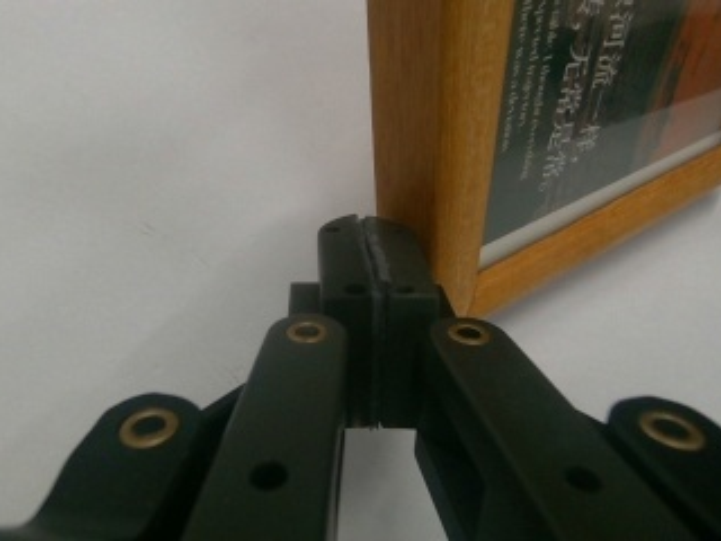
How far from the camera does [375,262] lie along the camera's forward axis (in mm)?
88

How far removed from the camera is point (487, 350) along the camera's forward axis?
0.070 m

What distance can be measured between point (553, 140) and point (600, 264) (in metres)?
0.054

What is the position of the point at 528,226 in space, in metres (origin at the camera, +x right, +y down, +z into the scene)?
(0.035, -0.009, 0.106)

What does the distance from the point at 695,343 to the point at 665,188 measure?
0.140 feet

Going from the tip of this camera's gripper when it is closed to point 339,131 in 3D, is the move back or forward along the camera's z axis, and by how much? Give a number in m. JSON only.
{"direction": "forward", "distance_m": 0.036}

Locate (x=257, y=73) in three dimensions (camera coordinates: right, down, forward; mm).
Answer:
(-32, -61, 149)

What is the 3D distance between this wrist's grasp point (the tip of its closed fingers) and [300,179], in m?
0.043

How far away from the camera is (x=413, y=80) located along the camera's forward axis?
75 mm

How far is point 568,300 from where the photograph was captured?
13.6 cm

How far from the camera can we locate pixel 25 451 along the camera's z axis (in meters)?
0.096

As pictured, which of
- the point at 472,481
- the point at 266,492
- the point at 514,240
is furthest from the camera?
the point at 514,240

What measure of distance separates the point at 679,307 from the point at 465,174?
97 millimetres

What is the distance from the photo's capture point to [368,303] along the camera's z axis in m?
0.079

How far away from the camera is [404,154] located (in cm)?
8.5

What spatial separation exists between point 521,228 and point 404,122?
0.039m

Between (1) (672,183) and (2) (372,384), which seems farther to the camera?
(1) (672,183)

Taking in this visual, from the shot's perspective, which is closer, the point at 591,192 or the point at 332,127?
the point at 591,192

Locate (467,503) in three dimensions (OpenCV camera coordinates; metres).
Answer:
(0.014, 0.032, 0.068)

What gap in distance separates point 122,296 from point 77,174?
38mm

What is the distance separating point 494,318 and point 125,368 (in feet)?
0.298

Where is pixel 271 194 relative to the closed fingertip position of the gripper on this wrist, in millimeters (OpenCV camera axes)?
(-27, -23, 22)

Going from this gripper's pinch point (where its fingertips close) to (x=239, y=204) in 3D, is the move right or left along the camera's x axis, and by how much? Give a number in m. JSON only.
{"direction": "left", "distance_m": 0.035}

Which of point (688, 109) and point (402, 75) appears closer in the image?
point (402, 75)

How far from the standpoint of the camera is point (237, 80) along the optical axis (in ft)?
0.482

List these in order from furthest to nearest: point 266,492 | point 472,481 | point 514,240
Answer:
point 514,240 → point 472,481 → point 266,492

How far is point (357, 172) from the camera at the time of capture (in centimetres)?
14.3
